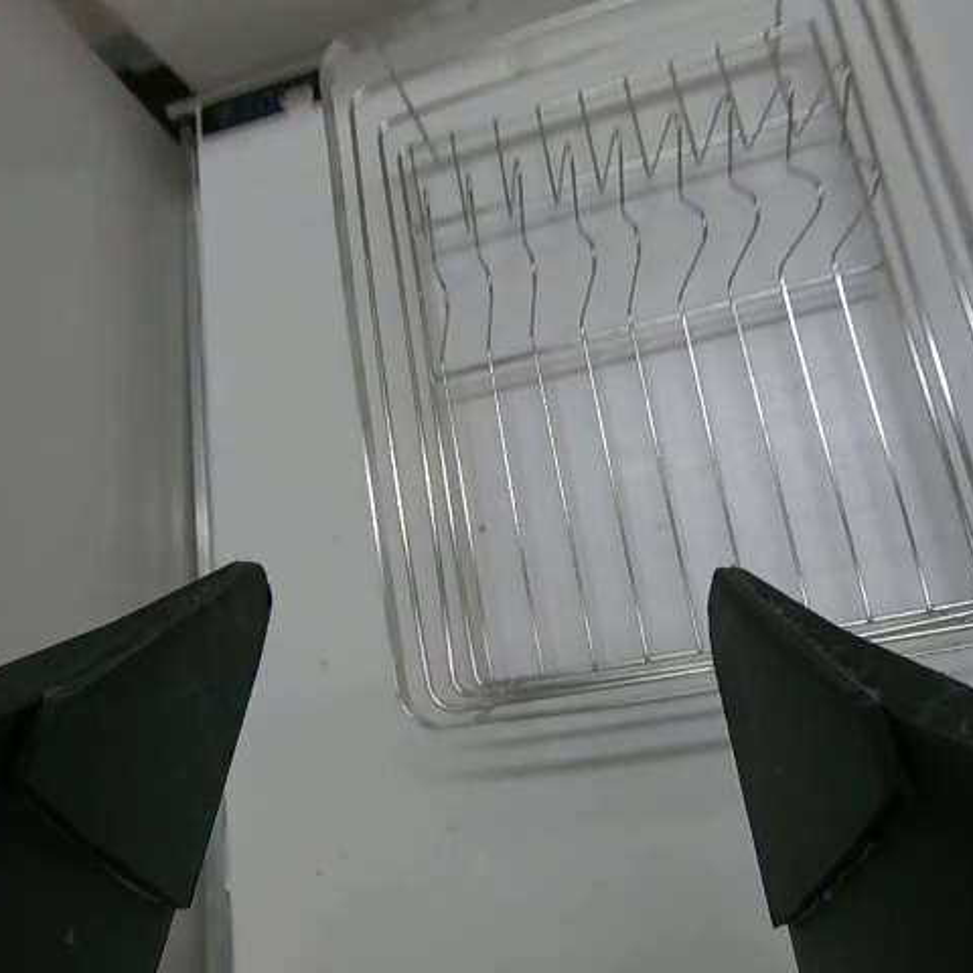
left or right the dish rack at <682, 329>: right
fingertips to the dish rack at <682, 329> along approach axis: 0.311 m
